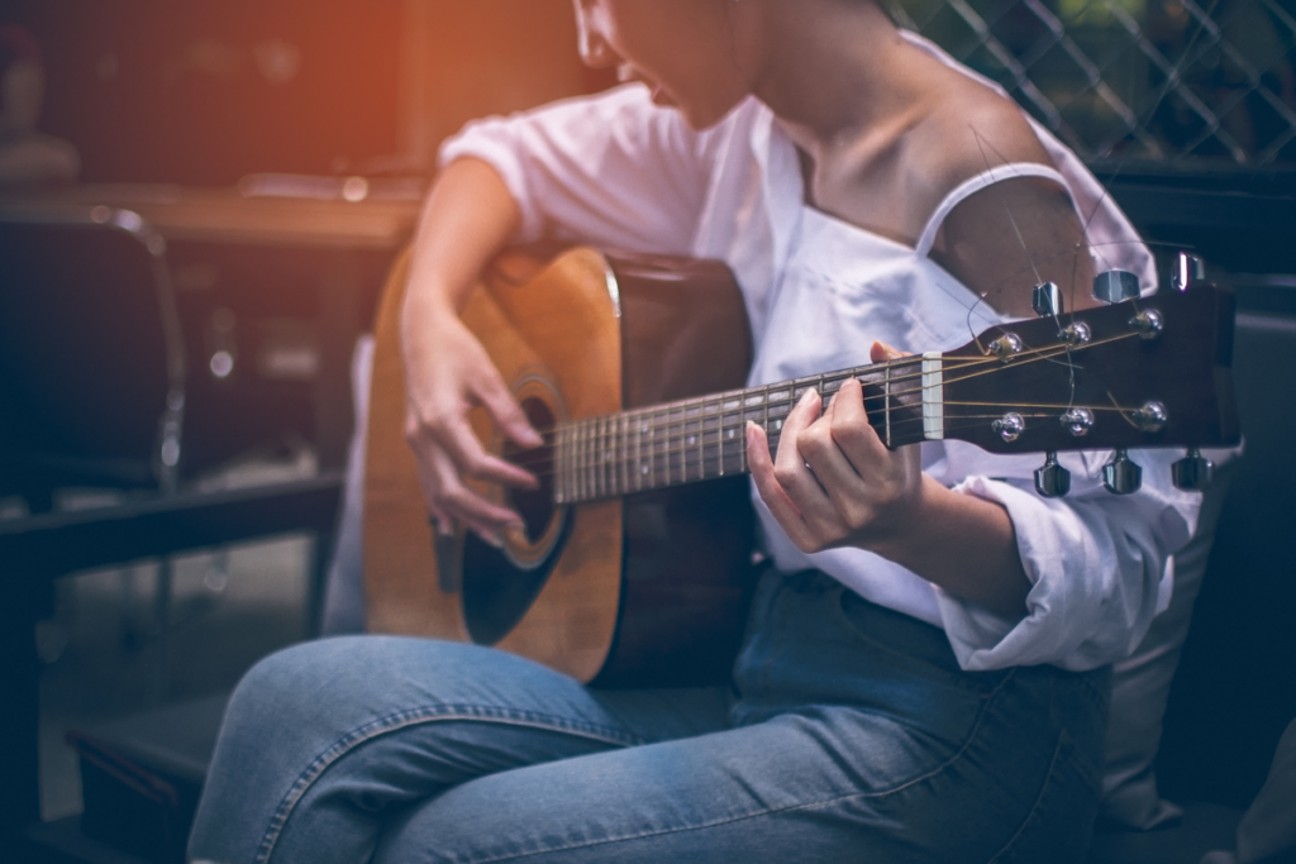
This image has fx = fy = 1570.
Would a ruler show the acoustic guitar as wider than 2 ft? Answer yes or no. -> No
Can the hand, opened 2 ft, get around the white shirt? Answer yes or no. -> Yes
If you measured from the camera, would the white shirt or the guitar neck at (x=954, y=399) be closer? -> The guitar neck is in front.
